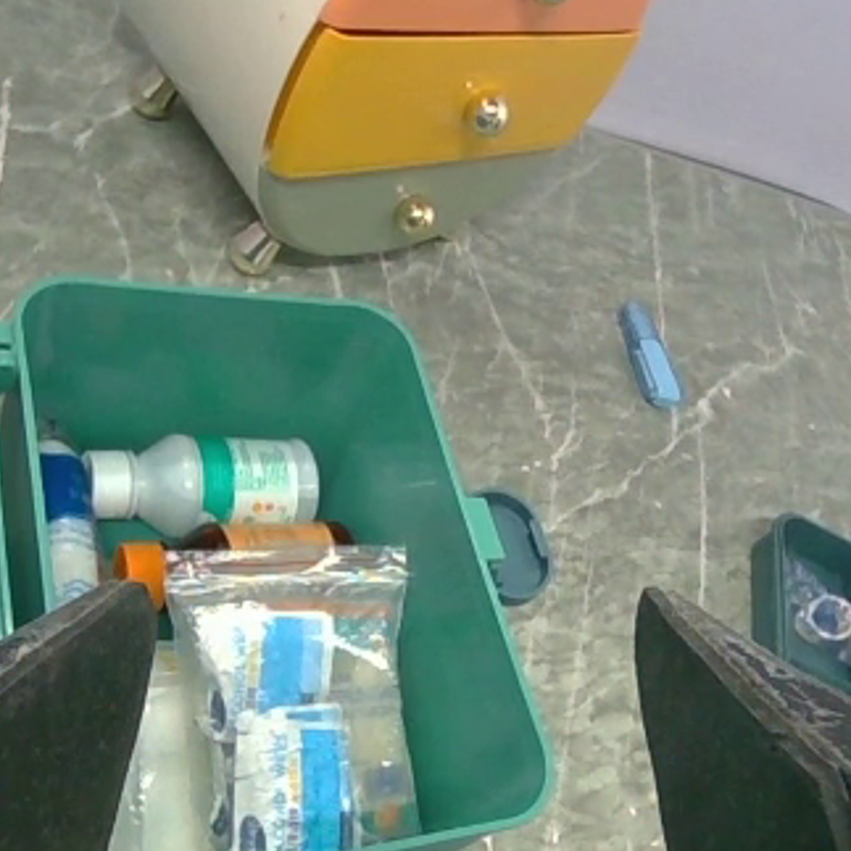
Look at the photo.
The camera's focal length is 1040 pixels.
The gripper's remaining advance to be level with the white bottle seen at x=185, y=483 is 200 mm.
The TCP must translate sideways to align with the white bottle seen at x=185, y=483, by 108 mm left.
